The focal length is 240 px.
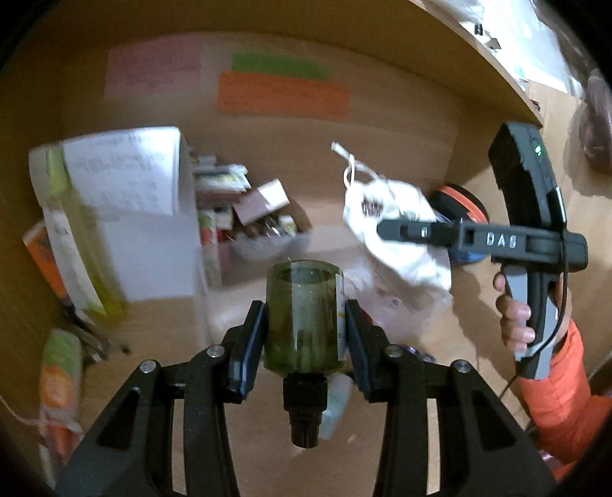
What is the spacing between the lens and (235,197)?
0.261 metres

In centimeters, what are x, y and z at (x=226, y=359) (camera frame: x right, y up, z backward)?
(-2.9, -4.1, -7.5)

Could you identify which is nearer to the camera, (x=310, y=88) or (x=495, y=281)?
(x=495, y=281)

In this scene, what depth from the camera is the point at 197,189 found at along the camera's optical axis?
22.8cm

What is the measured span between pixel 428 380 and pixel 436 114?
527mm

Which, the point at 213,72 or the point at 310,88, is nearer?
the point at 213,72

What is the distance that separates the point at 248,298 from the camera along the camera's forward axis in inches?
7.96

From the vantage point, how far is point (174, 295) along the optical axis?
0.273m

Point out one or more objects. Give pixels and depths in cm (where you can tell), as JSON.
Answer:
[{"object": "desk", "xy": [401, 145], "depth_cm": 41.8}, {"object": "white drawstring pouch", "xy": [403, 198], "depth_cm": 17.1}, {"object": "green glass bottle", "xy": [304, 317]}]

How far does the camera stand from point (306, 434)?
8.1cm

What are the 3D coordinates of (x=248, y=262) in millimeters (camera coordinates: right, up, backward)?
(-74, -19, -293)

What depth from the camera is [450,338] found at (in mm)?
270

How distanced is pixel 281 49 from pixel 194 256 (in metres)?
0.309

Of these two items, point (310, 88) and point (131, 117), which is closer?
point (131, 117)

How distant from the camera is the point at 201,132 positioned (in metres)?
0.284

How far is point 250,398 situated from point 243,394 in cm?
15.7

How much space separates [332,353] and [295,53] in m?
0.370

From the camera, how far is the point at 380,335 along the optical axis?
3.50 inches
